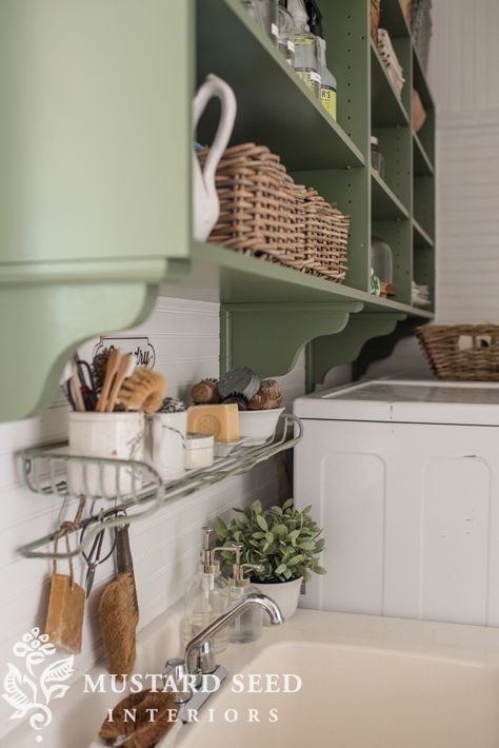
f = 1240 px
closer to camera: the white jar at 108,447 or the small metal scissors at 96,551? Use a full sentence.
Answer: Between the white jar at 108,447 and the small metal scissors at 96,551, the one closer to the camera is the white jar.
Say the depth of the white ceramic pitcher at 214,155. Use a full sentence.
Answer: The camera is separated from the white ceramic pitcher at 214,155 by 1.62 m.
How wide does the hand have to open to take the white jar at 108,447? Use a full sentence.
Answer: The breadth of the white jar at 108,447 is about 0.11 m.
How distant is the small metal scissors at 96,551 from the glass bottle at 206,595? Use a full sentence.
Answer: As the crow flies, the glass bottle at 206,595 to the small metal scissors at 96,551 is 0.34 m.
Quick one: is the glass bottle at 206,595 under 0.17 m wide? (Y/N)
Answer: Y
What is the longest measurement of the glass bottle at 206,595? Use a full sentence.
Answer: The longest visible dimension of the glass bottle at 206,595 is 0.22 m.
Can I get the width of the coconut fiber brush at 120,610? Use a full sentence.
Answer: Side to side, the width of the coconut fiber brush at 120,610 is about 0.06 m.
So which is larger, the small metal scissors at 96,551 or else the white ceramic pitcher at 214,155? Use a full sentence.
Answer: Physically, out of the white ceramic pitcher at 214,155 and the small metal scissors at 96,551, the larger is the white ceramic pitcher.
